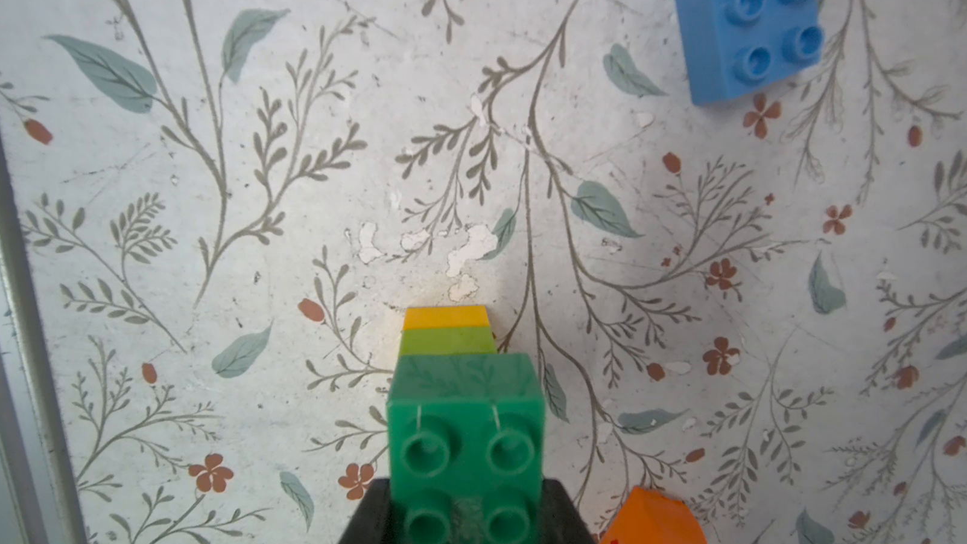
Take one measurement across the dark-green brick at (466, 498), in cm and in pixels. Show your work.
True size ≈ 3.0 cm
Edges: (392, 498), (540, 498)
Size in the image = 540 - 392 = 148 px
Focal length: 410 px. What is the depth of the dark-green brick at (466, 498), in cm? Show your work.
Distance from the camera = focal length * true size / size in the image = 410 * 3.0 / 148 = 8.3 cm
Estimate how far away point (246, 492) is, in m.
0.182
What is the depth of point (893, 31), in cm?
14.8
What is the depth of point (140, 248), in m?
0.150
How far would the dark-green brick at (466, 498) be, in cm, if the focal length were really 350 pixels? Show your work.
Distance from the camera = focal length * true size / size in the image = 350 * 3.0 / 148 = 7.1 cm
